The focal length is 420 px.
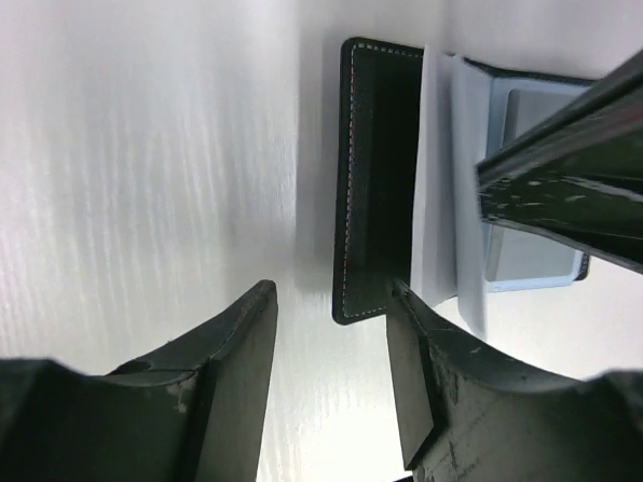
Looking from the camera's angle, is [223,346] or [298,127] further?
[298,127]

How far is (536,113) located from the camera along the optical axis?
7.09 inches

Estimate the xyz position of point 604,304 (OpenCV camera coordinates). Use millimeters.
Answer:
(168, 38, 245)

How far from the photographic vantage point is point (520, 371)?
7.0cm

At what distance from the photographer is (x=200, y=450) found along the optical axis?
2.62 inches

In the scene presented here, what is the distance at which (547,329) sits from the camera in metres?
0.23

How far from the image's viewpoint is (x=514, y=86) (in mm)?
176

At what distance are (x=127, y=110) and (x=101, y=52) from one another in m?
0.02

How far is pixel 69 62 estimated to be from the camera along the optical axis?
0.13 meters

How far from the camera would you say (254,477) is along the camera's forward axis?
11.0cm

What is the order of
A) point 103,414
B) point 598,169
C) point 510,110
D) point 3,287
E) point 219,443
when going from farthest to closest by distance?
1. point 510,110
2. point 3,287
3. point 598,169
4. point 219,443
5. point 103,414

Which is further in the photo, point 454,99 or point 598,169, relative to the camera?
point 454,99

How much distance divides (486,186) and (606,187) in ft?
0.11

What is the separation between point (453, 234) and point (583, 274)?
4.92 inches

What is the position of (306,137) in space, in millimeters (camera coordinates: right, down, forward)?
(-6, -40, 161)

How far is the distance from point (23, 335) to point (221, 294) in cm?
6.7

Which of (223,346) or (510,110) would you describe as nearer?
(223,346)

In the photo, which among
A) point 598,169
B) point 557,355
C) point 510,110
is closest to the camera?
point 598,169

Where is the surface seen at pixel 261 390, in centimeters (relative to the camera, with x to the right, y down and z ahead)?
(-1.7, 4.3, 12.1)

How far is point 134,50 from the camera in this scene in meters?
0.14

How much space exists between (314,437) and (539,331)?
0.446 feet

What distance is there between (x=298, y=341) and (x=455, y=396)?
0.396 ft

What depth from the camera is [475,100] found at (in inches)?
6.54
